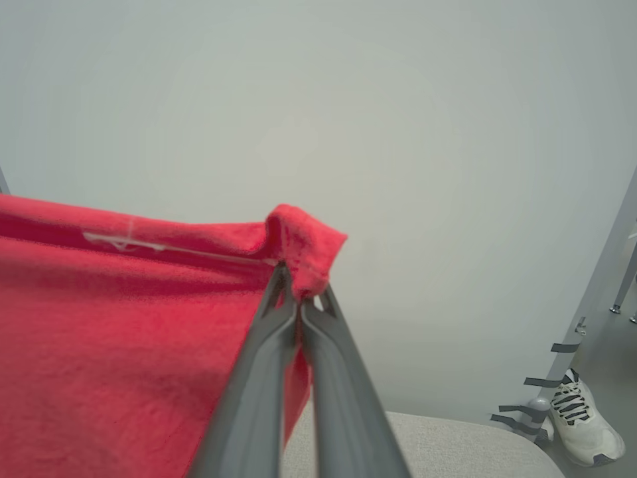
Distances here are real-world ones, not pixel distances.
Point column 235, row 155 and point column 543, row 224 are 51.2 cm apart.
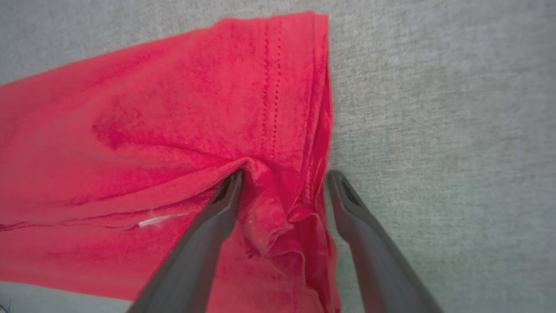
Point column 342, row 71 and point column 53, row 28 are 17.0 cm apart.
